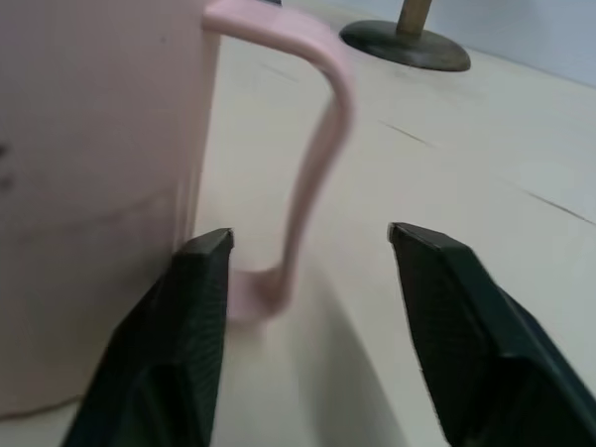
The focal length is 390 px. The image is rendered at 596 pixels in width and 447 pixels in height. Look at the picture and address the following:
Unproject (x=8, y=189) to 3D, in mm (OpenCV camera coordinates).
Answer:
(-44, -5, 58)

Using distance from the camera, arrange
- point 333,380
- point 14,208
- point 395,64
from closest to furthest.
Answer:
point 14,208 < point 333,380 < point 395,64

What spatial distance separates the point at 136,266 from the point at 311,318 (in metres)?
0.063

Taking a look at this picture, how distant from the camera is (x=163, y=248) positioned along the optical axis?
0.079 m

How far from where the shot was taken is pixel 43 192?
0.060 metres

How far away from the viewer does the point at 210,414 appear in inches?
2.79

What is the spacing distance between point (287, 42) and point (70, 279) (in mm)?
59

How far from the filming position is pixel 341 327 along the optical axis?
124 mm

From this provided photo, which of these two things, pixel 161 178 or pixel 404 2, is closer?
pixel 161 178

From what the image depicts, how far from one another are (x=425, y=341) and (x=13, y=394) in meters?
0.089

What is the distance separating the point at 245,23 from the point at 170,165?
28 mm

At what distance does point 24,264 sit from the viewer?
0.066 metres

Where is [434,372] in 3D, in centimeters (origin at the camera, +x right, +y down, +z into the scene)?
(2.6, 2.8, 7.5)

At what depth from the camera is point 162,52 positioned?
61 millimetres

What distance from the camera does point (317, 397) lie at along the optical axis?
0.106 metres

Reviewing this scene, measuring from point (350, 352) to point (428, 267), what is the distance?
0.051 meters

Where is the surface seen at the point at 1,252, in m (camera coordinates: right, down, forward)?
(-0.048, 0.005, 0.063)

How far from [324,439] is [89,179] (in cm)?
8.1

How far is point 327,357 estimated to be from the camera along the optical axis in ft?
0.382

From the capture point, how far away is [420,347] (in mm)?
82

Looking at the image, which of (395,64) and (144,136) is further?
(395,64)

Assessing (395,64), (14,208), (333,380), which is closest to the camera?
(14,208)

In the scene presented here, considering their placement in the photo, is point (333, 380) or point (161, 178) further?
point (333, 380)
